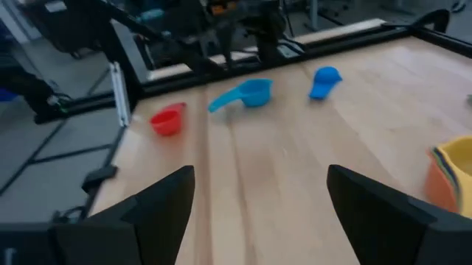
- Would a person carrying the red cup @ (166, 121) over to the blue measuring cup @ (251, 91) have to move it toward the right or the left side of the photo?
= right
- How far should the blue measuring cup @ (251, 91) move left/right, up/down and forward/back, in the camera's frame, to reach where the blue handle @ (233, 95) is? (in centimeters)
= left: 3.8, down: 1.0, back: 1.6
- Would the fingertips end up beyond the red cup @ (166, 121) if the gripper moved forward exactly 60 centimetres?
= Yes
